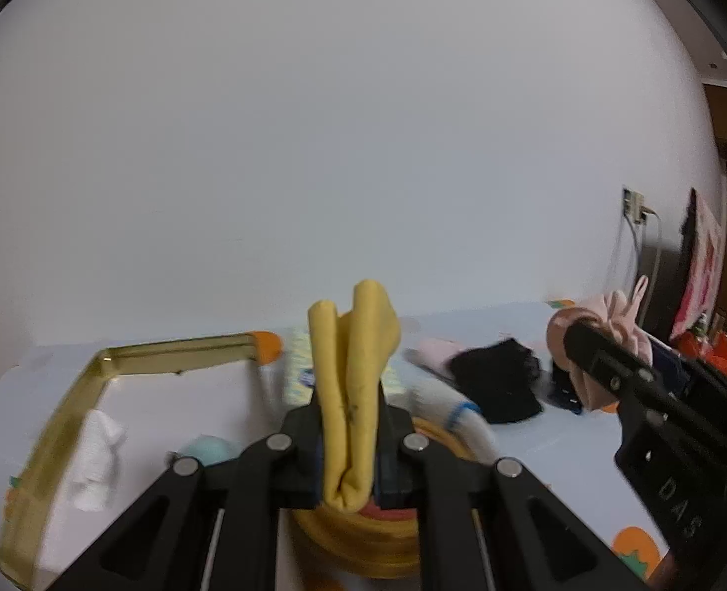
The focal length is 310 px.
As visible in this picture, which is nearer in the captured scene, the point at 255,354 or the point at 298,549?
the point at 298,549

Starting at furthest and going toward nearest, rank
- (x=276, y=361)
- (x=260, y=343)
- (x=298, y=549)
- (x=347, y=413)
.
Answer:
(x=260, y=343)
(x=276, y=361)
(x=298, y=549)
(x=347, y=413)

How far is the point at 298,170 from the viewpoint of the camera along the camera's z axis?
37.6 cm

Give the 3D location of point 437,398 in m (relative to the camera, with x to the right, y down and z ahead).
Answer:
(0.061, 0.083, 0.234)

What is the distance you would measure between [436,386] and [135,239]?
42.6 centimetres

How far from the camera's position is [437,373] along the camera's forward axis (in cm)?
34.4

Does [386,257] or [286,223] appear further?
[386,257]

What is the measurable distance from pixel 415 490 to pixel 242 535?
4.4 cm

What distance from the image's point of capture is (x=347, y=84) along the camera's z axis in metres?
0.345

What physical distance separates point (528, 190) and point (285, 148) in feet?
1.377

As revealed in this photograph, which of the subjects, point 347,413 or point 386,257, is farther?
point 386,257

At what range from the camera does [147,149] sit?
0.302 meters

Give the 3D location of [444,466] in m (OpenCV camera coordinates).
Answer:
(0.021, 0.043, 0.068)

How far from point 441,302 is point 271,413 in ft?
1.142

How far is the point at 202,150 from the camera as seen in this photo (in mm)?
329

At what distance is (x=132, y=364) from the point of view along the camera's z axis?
278mm

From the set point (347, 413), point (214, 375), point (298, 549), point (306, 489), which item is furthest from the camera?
point (214, 375)

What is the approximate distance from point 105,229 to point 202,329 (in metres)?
0.221

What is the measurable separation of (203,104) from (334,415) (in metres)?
0.413

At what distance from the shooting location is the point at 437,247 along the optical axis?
0.471 meters

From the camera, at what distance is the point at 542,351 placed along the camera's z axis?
38.5 cm

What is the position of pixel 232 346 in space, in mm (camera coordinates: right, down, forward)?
(-147, 57, 318)

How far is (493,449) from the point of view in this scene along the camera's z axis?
181 millimetres
